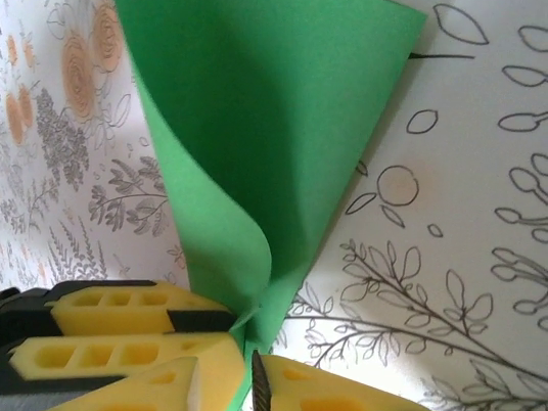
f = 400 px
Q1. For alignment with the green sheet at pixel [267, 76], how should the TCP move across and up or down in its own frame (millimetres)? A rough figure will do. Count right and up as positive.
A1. (+10, +63)

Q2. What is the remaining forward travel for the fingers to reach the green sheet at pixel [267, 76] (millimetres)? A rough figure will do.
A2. 36

